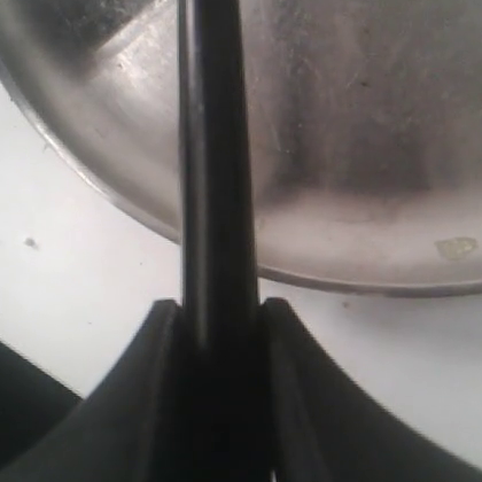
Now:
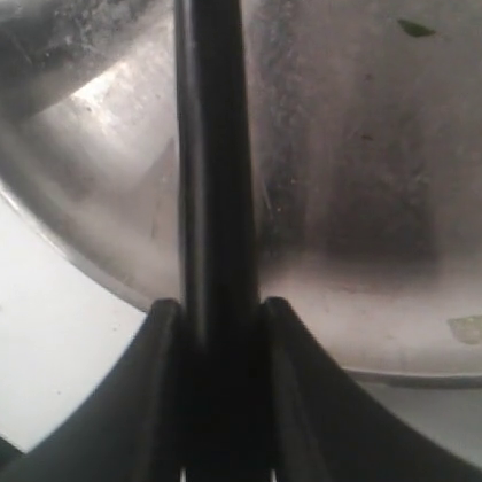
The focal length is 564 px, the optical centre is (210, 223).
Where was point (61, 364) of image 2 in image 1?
[93, 297]
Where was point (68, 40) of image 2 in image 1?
[102, 4]
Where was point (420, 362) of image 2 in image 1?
[416, 276]
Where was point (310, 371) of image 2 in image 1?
on the gripper
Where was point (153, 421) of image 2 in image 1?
on the gripper
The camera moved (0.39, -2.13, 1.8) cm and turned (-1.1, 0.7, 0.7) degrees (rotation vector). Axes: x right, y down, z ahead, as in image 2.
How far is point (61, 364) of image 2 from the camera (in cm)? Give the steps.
Same point in image 1: (93, 297)
Lens distortion: small
With the camera's turn undone = (93, 297) rotated by (1.1, -0.7, -0.7) degrees = (87, 288)
Parallax in y = 288 - 364 = -76 px
Pixels from centre = 288 - 223 = 65 px
Depth = (focal length · move down - pixels from centre · move ahead) / parallax = (564 · (-2.13) - 65 · 1.8) / (-76) = (-1201.32 - 117) / (-76) = -1318.32 / (-76) = 17.3 cm
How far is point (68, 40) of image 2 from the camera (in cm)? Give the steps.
Same point in image 1: (102, 4)
Lens distortion: small
With the camera's turn undone = (102, 4) rotated by (1.1, -0.7, -0.7) degrees = (91, -8)
Parallax in y = -8 - 40 = -48 px
Pixels from centre = -8 - 223 = -231 px
Depth = (focal length · move down - pixels from centre · move ahead) / parallax = (564 · (-2.13) - (-231) · 1.8) / (-48) = (-1201.32 - (-415.8)) / (-48) = -785.52 / (-48) = 16.4 cm
